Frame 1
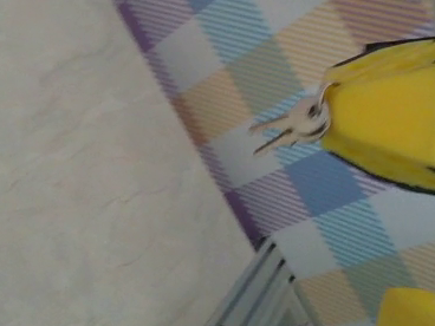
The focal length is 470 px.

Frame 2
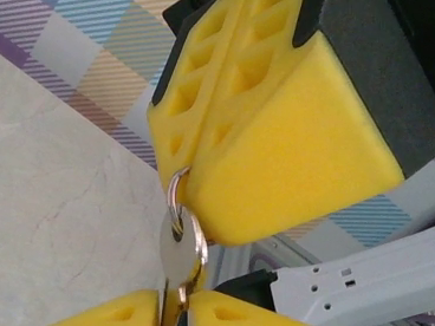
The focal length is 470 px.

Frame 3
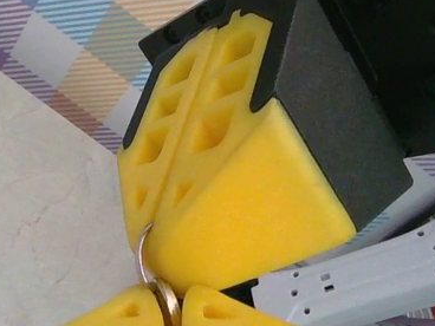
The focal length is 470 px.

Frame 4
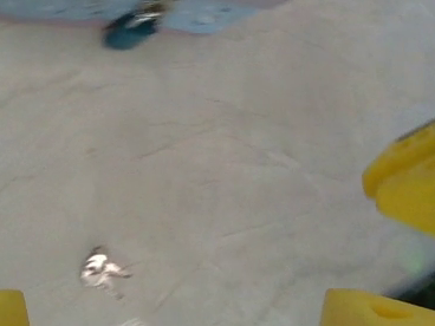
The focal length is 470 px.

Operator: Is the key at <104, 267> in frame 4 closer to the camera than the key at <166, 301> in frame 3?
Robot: no
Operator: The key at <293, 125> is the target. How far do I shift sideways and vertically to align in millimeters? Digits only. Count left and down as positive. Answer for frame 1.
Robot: [-41, -8]
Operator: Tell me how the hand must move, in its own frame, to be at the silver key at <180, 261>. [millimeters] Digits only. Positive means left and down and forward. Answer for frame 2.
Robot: [-1, -16, -3]
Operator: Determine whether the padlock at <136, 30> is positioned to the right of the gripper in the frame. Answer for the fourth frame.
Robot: no
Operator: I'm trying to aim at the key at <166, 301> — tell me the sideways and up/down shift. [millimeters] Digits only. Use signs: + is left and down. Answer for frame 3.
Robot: [2, -10]
